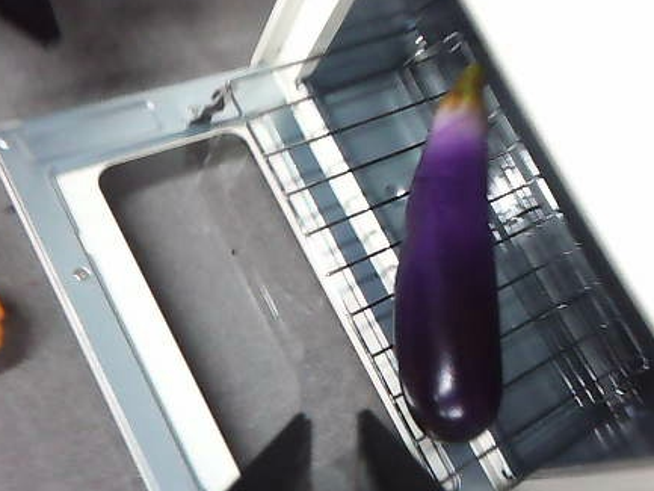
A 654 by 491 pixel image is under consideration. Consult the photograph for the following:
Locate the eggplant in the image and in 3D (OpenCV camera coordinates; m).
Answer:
(446, 281), at (0.055, 0.017, 0.312)

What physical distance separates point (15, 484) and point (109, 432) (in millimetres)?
48

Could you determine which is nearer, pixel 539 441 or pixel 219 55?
pixel 539 441

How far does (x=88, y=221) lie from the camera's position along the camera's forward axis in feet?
1.160

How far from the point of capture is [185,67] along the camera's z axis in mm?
444

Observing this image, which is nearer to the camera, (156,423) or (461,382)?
(461,382)

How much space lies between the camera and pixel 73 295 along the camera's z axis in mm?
332

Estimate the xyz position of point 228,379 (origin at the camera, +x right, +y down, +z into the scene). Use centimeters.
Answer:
(-5.6, 7.7, 38.4)

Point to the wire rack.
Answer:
(521, 305)

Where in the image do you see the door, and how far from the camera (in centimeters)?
(121, 349), 33.3 centimeters

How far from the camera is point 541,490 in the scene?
33.5cm

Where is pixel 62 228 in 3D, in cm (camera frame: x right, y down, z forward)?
(-13.2, -0.8, 34.4)

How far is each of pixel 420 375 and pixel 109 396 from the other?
0.148 metres

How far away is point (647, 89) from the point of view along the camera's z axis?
0.915ft

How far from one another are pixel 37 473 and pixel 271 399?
0.126 metres

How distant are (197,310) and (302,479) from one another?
0.301 m

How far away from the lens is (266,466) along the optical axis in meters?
0.097

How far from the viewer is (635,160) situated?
262mm

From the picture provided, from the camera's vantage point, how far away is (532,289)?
16.90 inches

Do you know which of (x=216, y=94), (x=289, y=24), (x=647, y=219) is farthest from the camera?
(x=216, y=94)
